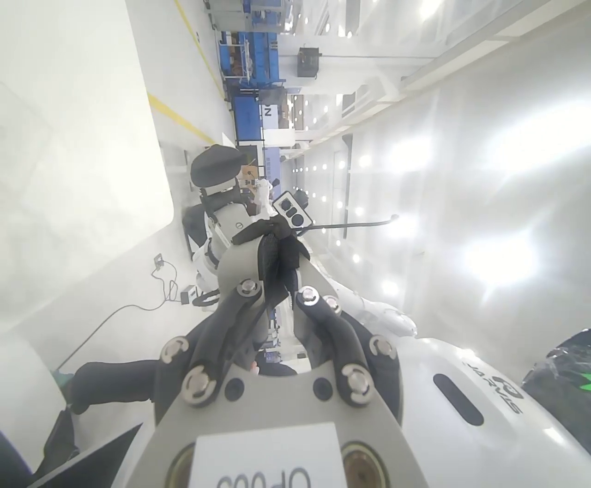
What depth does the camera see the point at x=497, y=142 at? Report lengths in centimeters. 340.9cm.
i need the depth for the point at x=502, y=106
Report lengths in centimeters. 334.2cm.
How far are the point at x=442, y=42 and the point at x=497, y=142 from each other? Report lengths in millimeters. 2329mm.
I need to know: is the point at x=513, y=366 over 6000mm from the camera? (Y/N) N.
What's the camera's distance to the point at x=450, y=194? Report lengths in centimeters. 398.4cm.
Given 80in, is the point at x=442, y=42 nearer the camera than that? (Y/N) N.
